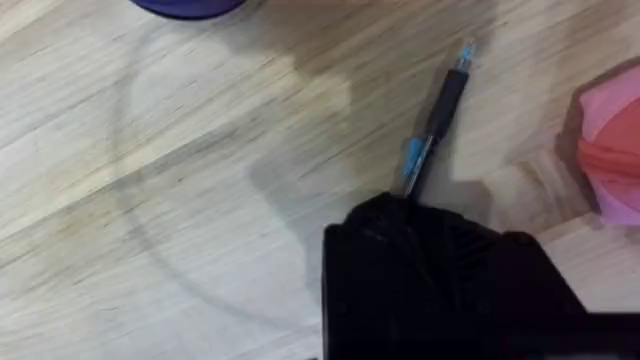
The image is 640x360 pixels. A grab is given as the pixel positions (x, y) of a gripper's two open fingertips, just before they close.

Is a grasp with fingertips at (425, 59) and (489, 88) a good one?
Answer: Yes

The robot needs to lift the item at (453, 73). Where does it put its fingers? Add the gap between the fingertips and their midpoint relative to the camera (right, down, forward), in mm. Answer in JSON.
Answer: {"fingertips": [[416, 89], [477, 104]], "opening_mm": 33, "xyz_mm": [68, -46, 192]}

